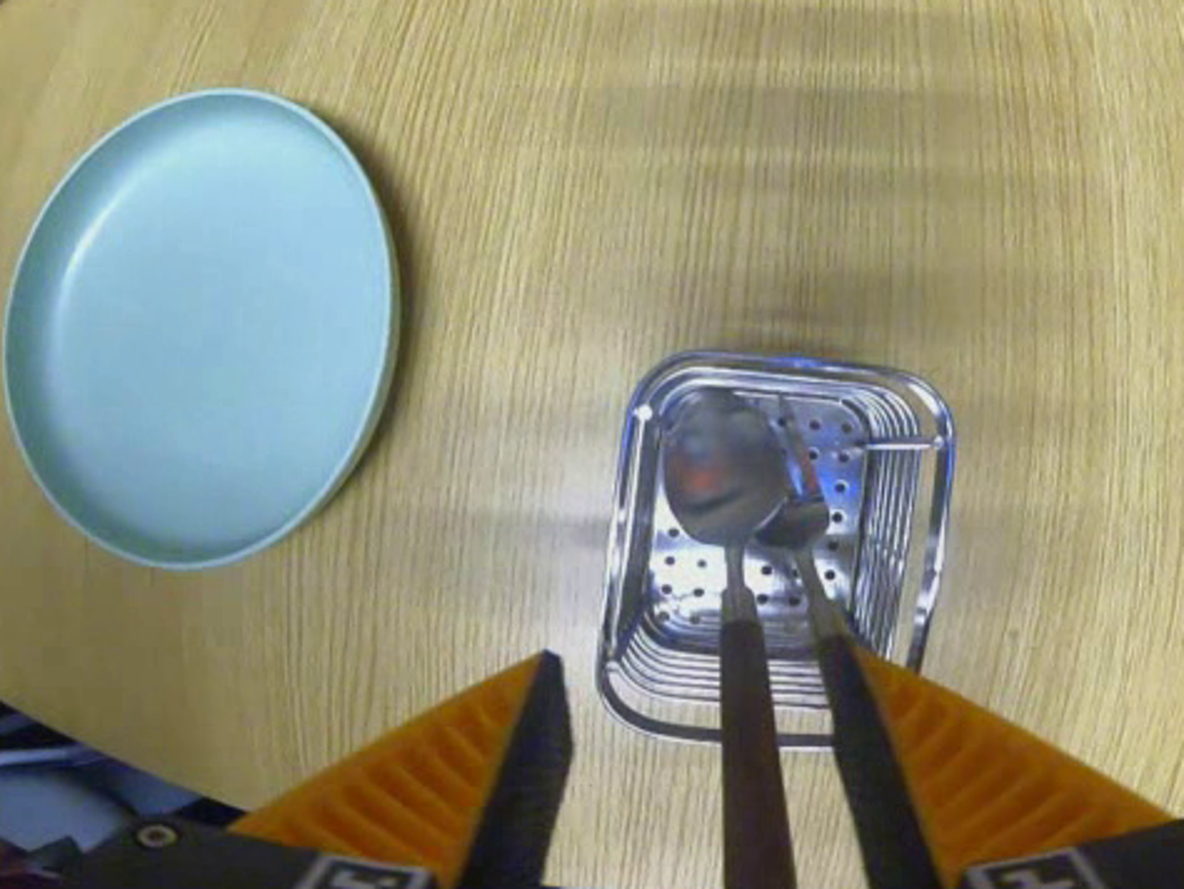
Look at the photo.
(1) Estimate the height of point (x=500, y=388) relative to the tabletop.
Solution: It's 0in up.
